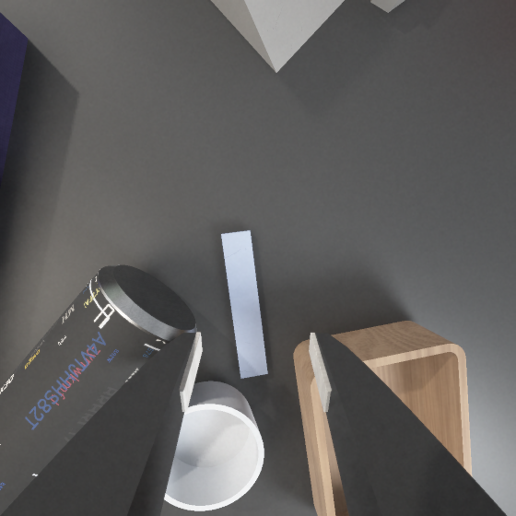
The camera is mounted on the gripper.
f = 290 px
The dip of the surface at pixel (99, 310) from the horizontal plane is 28 deg.
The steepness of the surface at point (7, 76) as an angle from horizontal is 90 deg.
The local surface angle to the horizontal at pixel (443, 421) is 90 deg.
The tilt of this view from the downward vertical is 10 deg.
